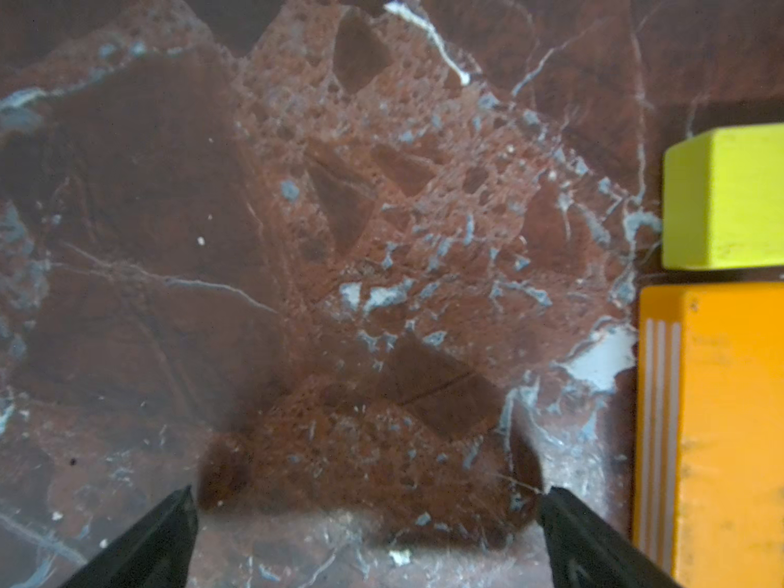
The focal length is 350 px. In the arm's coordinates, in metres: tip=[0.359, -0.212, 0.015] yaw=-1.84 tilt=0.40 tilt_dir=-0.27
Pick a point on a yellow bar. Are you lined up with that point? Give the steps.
Yellow bar: pixel (766, 189)
Going straight down, the gripper lands at: (368, 496)
Error right in the picture ≈ 0.089 m
Error up in the picture ≈ 0.076 m
Picture right, in the arm's axes = (cos(yaw), sin(yaw)) = (cos(-1.84), sin(-1.84)) = (-0.266, -0.964)
Picture up, in the arm's axes = (-sin(yaw), cos(yaw)) = (0.964, -0.266)
Move = error right × picture right + error up × picture up = 0.089 × (-0.266, -0.964) + 0.076 × (0.964, -0.266) = (0.050, -0.106) m
Goal = tip + move = (0.359, -0.212) + (0.050, -0.106) = (0.409, -0.318) m
Distance to move = √(0.050² + (-0.106)²) = 0.117 m
Lined up (within 0.02 m)? 0.117 ≥ 0.02, so no
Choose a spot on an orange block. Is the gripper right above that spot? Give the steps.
Orange block: pixel (721, 336)
Going straight down, the gripper lands at: (368, 496)
Error right in the picture ≈ 0.082 m
Error up in the picture ≈ 0.046 m
Picture right, in the arm's axes = (cos(yaw), sin(yaw)) = (cos(-1.84), sin(-1.84)) = (-0.266, -0.964)
Picture up, in the arm's axes = (-sin(yaw), cos(yaw)) = (0.964, -0.266)
Move = error right × picture right + error up × picture up = 0.082 × (-0.266, -0.964) + 0.046 × (0.964, -0.266) = (0.023, -0.091) m
Goal = tip + move = (0.359, -0.212) + (0.023, -0.091) = (0.382, -0.303) m
Distance to move = √(0.023² + (-0.091)²) = 0.094 m
Lined up (within 0.02 m)? 0.094 ≥ 0.02, so no
